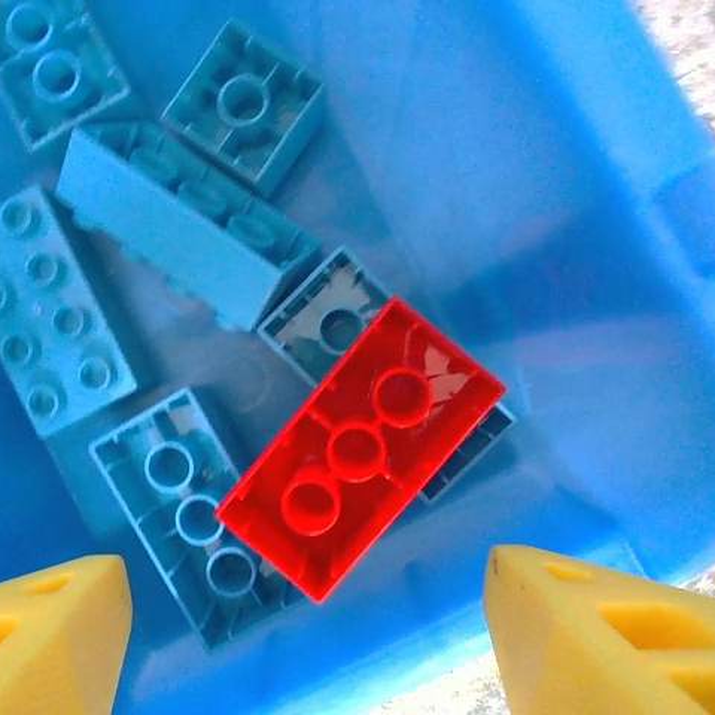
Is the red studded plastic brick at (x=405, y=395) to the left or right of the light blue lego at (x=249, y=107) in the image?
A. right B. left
A.
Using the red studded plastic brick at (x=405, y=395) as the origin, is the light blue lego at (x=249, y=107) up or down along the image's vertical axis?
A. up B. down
A.
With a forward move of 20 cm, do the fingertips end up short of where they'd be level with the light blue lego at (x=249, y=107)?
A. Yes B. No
B.
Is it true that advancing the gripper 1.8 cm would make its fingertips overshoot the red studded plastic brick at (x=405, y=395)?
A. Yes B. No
B.
